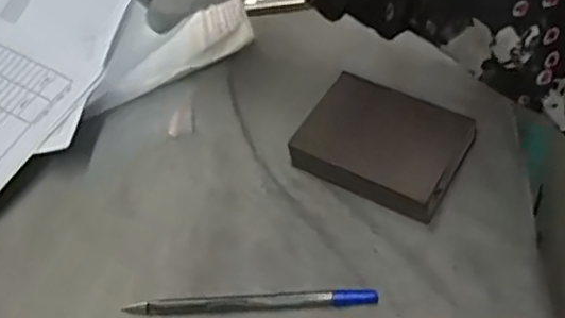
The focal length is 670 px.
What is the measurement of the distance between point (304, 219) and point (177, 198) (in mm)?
85

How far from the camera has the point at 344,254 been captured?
38.8 cm

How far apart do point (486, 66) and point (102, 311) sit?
0.836 feet

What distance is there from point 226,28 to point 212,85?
0.155ft

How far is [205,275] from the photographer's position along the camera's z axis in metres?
0.403

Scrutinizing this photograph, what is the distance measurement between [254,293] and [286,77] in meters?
0.168

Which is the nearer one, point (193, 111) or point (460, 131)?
point (460, 131)

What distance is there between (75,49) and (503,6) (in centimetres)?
32.0

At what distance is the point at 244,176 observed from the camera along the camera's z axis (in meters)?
0.433

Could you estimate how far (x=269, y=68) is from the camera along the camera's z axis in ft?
1.610

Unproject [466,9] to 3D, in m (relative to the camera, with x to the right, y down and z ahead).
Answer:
(0.087, -0.071, 0.305)

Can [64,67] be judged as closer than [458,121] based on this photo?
No

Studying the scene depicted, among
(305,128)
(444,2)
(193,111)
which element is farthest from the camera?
(193,111)

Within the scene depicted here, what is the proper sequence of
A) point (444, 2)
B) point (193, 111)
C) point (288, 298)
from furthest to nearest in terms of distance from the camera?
1. point (193, 111)
2. point (288, 298)
3. point (444, 2)

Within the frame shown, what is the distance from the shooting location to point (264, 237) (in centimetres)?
40.8

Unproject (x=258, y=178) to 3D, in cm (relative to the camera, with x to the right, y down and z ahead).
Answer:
(-1.4, 1.2, 42.9)

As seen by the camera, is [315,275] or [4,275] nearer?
[315,275]

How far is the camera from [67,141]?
448mm

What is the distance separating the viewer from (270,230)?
0.410m

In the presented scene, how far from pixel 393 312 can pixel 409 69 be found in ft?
0.637

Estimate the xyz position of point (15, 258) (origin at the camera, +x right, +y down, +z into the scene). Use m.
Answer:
(-0.159, 0.060, 0.437)

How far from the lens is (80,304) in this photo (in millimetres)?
409

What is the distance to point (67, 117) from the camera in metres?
0.464
